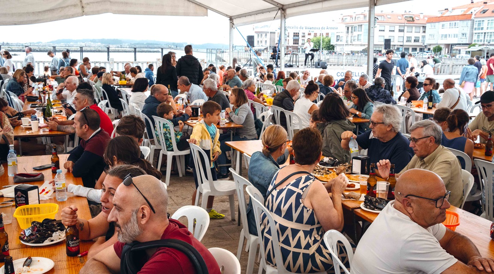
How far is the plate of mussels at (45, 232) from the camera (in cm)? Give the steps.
Endpoints: (19, 237), (65, 227)
Real size ≈ 24.1 cm
Size in pixels = √((65 - 19)² + (237 - 227)²) = 47 px
Focal length ≈ 410 px
Distance = focal length · real size / size in pixels = 410 · 24.1 / 47 = 210.2 cm
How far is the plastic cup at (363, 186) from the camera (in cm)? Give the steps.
Endpoints: (363, 175), (362, 193)
Real size ≈ 13.5 cm
Size in pixels = √((363 - 362)² + (193 - 175)²) = 18 px
Distance = focal length · real size / size in pixels = 410 · 13.5 / 18 = 307.5 cm
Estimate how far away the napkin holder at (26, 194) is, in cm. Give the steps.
Endpoints: (14, 196), (39, 196)
Real size ≈ 15.1 cm
Size in pixels = 39 - 14 = 25 px
Distance = focal length · real size / size in pixels = 410 · 15.1 / 25 = 247.6 cm
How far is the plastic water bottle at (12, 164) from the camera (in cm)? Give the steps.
Endpoints: (11, 149), (12, 176)
Real size ≈ 21.7 cm
Size in pixels = √((12 - 11)² + (176 - 149)²) = 27 px
Distance = focal length · real size / size in pixels = 410 · 21.7 / 27 = 329.5 cm
